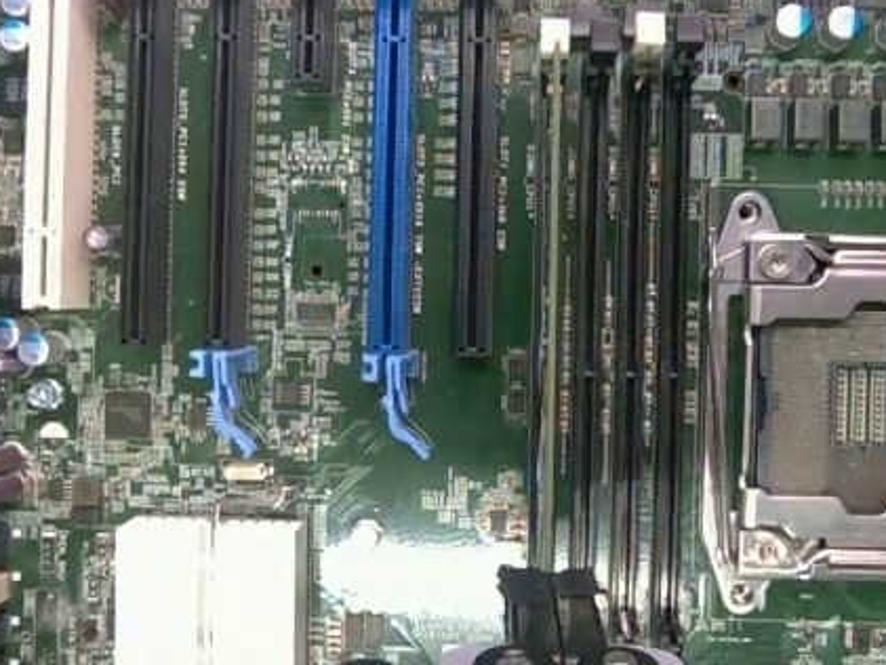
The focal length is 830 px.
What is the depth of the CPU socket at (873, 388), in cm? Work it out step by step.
True span ≈ 8.3 cm
Edges: (870, 580), (877, 237)
Span in pixels = √((877 - 870)² + (580 - 237)²) = 343 px
Distance = focal length × true span / span in pixels = 830 × 8.3 / 343 = 20.1 cm
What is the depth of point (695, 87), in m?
0.205
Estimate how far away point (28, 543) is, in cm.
20.8
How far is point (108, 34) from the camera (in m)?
0.208
